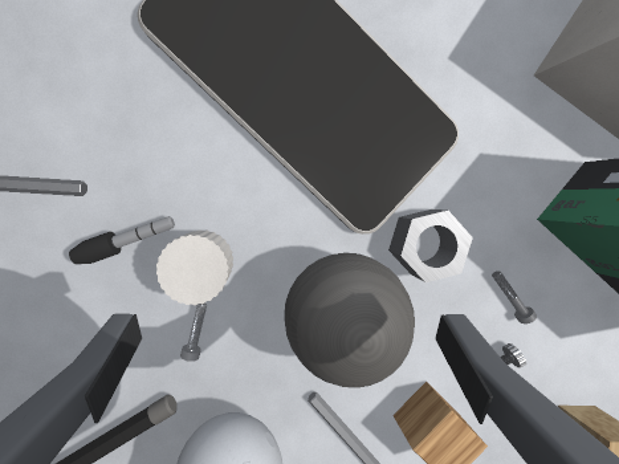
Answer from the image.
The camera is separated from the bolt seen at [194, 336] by 0.168 meters.
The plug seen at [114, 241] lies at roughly 0.156 meters from the camera.
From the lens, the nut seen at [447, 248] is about 0.179 meters away.
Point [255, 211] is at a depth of 0.172 meters.
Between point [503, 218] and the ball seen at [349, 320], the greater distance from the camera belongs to point [503, 218].
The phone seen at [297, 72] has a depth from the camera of 0.159 meters.
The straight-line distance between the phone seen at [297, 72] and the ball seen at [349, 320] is 0.117 meters.
